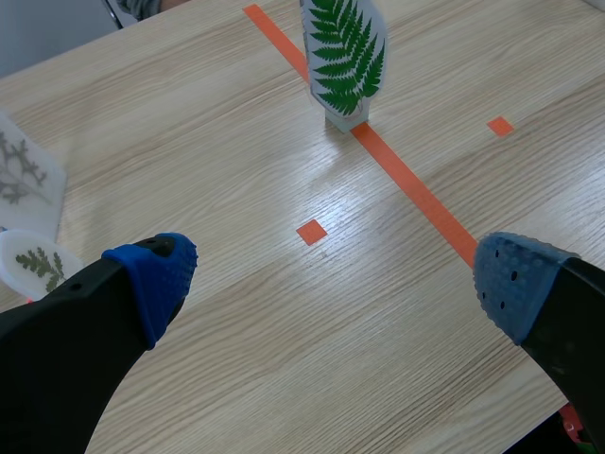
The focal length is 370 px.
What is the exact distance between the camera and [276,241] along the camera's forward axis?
33.0 cm

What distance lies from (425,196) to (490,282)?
0.800 feet

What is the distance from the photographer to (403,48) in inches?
16.47

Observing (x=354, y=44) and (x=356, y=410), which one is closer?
(x=356, y=410)

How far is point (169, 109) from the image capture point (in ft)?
1.354

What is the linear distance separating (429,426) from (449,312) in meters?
0.084

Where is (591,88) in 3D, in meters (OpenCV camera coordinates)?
(0.287, -0.146, 0.369)

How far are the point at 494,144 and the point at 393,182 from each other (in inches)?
4.18

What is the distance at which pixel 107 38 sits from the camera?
0.480 m

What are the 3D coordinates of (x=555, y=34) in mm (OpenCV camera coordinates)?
(275, -220, 406)

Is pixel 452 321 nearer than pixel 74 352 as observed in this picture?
No

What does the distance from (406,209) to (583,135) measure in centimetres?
18.7

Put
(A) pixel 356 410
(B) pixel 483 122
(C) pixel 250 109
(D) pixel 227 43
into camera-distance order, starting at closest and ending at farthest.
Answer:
(A) pixel 356 410 < (B) pixel 483 122 < (C) pixel 250 109 < (D) pixel 227 43

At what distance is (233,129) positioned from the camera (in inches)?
15.40

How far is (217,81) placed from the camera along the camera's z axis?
1.391ft

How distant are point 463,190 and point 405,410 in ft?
0.635

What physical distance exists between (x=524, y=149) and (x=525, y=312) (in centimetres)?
31.4

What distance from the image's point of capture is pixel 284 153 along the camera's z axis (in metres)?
0.371

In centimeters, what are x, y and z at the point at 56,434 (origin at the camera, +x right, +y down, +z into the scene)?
(-4.7, 3.8, 6.9)

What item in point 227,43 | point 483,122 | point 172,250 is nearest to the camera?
point 172,250

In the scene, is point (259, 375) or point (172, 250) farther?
point (259, 375)

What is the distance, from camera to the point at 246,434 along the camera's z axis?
0.267 metres

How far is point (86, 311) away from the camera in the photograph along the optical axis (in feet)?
0.246
